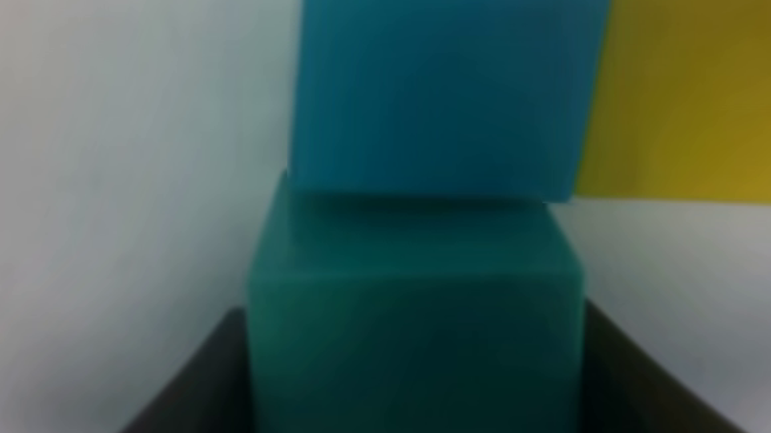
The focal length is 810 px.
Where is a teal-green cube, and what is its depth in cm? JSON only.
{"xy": [415, 326], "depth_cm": 9.9}
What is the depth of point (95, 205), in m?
0.14
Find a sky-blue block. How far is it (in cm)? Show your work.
Location: (456, 7)
Edges: (302, 33), (598, 60)
Size in pixels = sqrt((598 - 302)^2 + (60 - 33)^2) = 297 px
Actual size ≈ 3.9 cm
Distance = focal length * actual size / size in pixels = 810 * 3.9 / 297 = 10.6 cm
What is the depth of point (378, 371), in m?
0.10
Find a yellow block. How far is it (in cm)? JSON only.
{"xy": [695, 113], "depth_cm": 13.6}
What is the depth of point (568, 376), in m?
0.10
